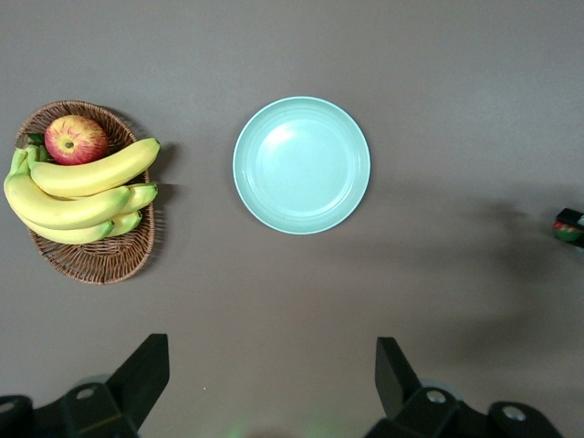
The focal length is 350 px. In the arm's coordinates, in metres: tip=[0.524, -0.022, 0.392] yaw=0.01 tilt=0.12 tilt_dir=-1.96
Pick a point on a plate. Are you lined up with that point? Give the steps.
Plate: pixel (301, 155)
Going straight down, the gripper lands at: (299, 214)
Error right in the picture ≈ 0.004 m
Error up in the picture ≈ 0.089 m
Picture right, in the arm's axes = (cos(yaw), sin(yaw)) = (cos(0.01), sin(0.01)) = (1.000, 0.010)
Picture up, in the arm's axes = (-sin(yaw), cos(yaw)) = (-0.010, 1.000)
Move = error right · picture right + error up · picture up = 0.004 · (1.000, 0.010) + 0.089 · (-0.010, 1.000) = (0.003, 0.089) m
Goal = tip + move = (0.524, -0.022) + (0.003, 0.089) = (0.527, 0.067) m
Distance to move = √(0.003² + 0.089²) = 0.089 m
Lined up (within 0.02 m)? 0.089 ≥ 0.02, so no
